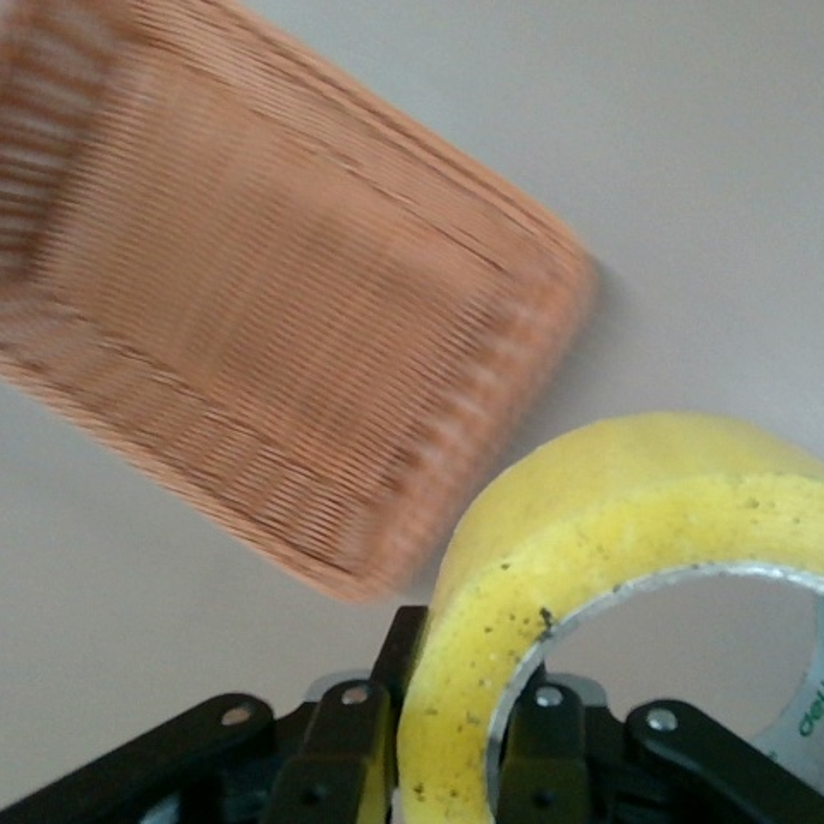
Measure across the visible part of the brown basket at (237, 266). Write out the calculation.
Physical size ≈ 24.1 cm
Edges: (109, 443), (352, 81)
Apparent size = sqrt((352 - 109)^2 + (443 - 81)^2) = 436 px
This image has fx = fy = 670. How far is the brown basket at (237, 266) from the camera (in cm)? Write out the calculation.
Depth = focal length * physical size / apparent size = 670 * 24.1 / 436 = 37.0 cm
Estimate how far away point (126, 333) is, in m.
0.424
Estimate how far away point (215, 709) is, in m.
0.110
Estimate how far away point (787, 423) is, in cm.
40.0
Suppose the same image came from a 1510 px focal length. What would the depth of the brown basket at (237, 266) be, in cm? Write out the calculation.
Depth = focal length * physical size / apparent size = 1510 * 24.1 / 436 = 83.5 cm
